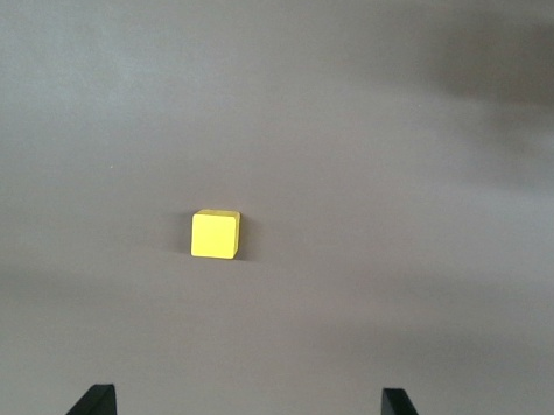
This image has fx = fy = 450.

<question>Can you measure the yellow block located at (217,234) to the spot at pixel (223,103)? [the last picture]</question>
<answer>15.9 cm</answer>
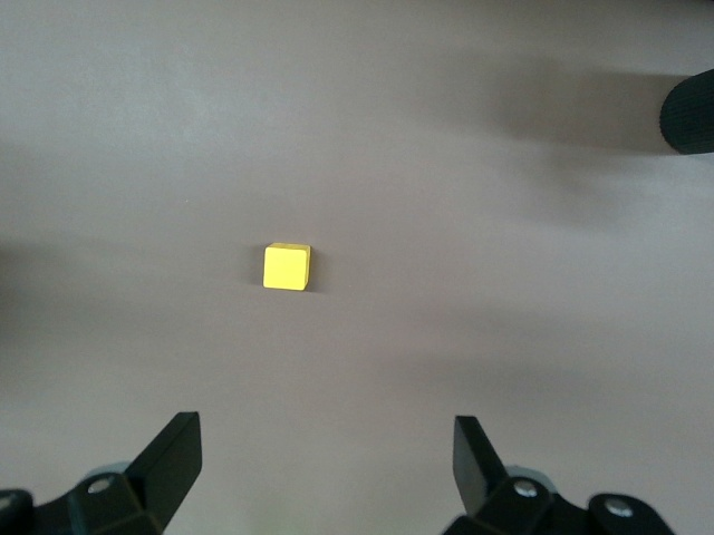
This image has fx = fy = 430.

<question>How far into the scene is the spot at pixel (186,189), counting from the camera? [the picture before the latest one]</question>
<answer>56.1 cm from the camera.</answer>
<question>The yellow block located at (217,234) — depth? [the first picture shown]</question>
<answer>I'd say 51.3 cm.</answer>
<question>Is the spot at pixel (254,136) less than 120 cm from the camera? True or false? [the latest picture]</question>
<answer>true</answer>
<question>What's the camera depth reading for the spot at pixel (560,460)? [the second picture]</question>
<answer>Roughly 62.1 cm.</answer>
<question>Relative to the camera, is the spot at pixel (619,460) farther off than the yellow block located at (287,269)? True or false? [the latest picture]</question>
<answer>true</answer>
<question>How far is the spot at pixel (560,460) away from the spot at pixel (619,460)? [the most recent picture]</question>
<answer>They're about 8.7 cm apart.</answer>
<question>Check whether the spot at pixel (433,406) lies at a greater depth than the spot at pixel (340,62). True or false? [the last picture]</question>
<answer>true</answer>
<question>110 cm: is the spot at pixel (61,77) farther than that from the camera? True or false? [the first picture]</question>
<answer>false</answer>
